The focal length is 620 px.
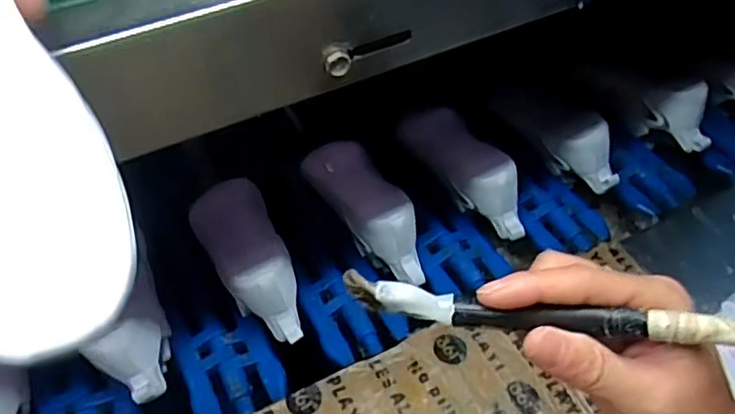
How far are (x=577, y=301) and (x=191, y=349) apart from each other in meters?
0.471

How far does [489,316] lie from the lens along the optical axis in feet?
0.922

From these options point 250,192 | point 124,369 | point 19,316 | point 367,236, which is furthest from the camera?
point 250,192

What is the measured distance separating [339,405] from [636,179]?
483 mm

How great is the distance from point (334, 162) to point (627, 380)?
51.4cm

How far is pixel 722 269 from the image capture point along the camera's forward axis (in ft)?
2.220

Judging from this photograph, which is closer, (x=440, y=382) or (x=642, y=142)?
(x=440, y=382)

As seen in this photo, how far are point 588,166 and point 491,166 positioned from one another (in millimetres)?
133

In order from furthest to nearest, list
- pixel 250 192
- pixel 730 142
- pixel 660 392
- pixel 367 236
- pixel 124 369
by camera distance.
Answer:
pixel 730 142 > pixel 250 192 > pixel 367 236 > pixel 124 369 > pixel 660 392

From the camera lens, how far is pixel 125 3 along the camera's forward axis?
1.036 feet

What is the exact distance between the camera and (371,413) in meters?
0.561

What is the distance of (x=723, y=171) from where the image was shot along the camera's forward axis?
0.820 metres

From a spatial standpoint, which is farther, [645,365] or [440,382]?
[440,382]

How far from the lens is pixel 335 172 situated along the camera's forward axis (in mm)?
720

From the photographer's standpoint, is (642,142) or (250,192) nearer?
(250,192)

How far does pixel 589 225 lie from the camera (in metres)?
0.749

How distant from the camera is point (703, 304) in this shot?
0.628 m

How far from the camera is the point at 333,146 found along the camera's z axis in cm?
77.6

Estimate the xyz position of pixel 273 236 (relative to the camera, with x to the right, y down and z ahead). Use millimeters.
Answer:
(-101, 32, 659)

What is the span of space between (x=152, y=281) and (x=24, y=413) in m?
0.173

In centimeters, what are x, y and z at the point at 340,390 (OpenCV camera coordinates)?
(-2.5, 17.1, 57.7)

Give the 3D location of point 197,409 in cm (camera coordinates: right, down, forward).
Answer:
(-16.5, 19.7, 60.2)
